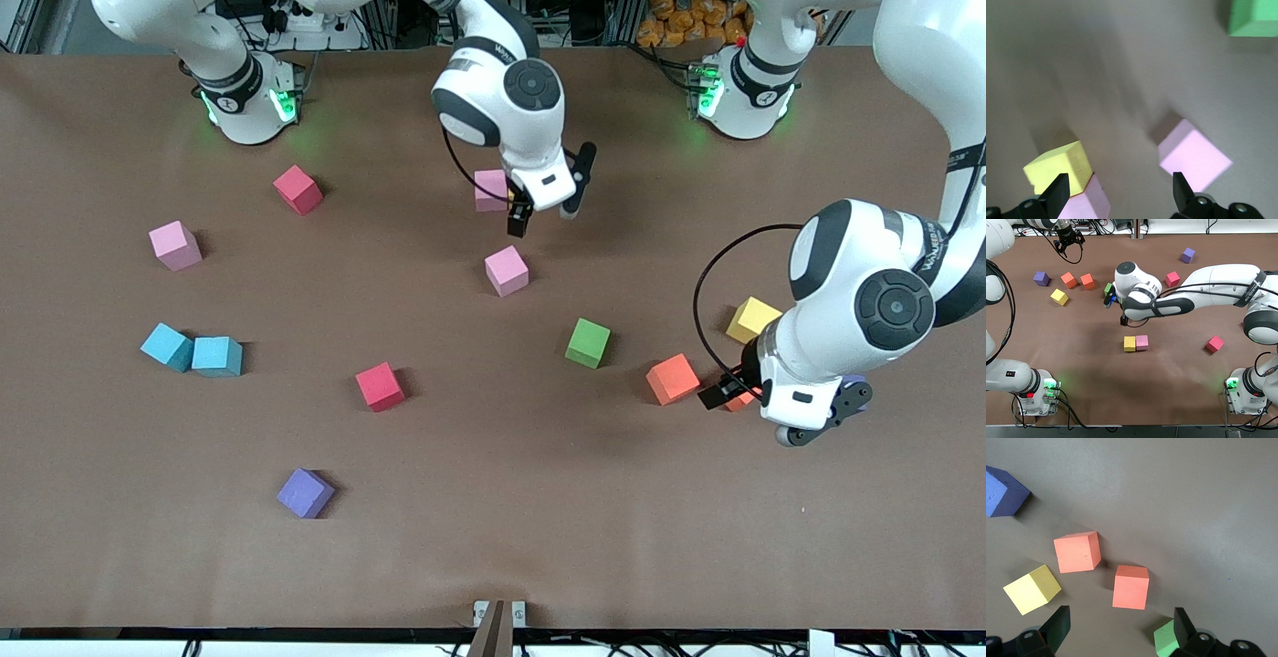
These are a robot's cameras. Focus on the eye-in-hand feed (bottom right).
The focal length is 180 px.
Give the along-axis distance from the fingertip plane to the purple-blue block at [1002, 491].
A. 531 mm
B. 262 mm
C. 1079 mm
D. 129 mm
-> D
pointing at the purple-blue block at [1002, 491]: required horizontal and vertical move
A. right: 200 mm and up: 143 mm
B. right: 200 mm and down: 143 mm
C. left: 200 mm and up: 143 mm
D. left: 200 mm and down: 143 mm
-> C
